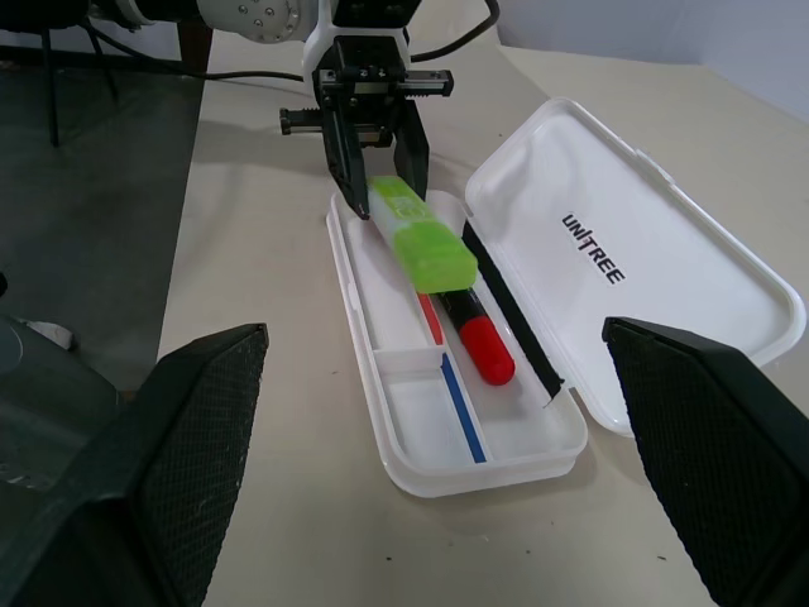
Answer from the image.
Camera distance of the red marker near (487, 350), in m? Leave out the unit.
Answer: 0.233
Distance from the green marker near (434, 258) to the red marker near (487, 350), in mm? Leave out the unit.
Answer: 54
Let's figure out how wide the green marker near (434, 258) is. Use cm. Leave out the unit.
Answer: 2.6
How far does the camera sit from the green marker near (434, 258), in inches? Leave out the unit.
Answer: 8.3
